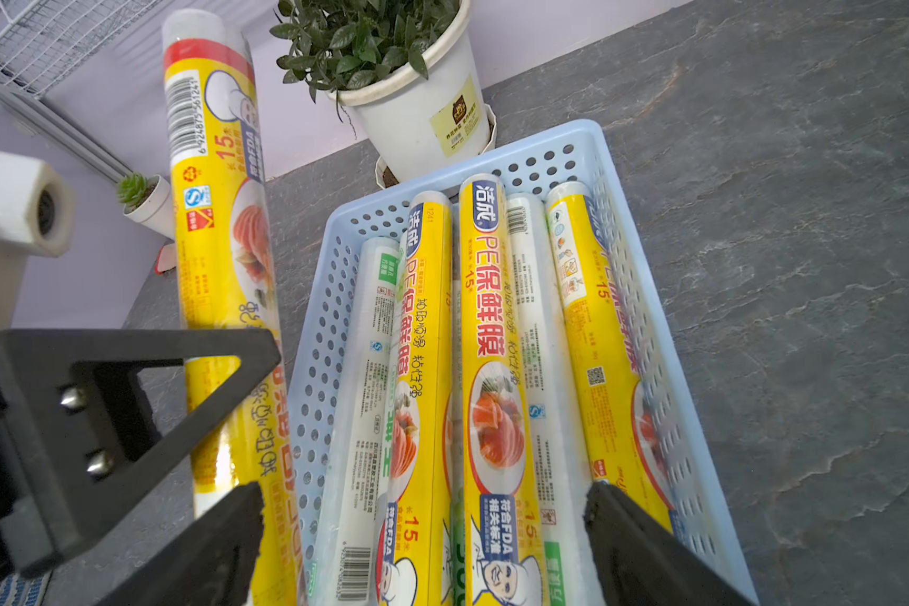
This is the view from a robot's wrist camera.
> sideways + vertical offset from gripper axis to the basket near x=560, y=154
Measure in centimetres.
Shift 11.4 cm right and 6.3 cm up.
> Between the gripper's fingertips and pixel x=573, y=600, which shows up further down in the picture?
Pixel x=573, y=600 is further down in the picture.
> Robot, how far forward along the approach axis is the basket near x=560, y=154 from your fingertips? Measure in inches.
Close to 10.0 in.
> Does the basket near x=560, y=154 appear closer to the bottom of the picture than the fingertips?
No.
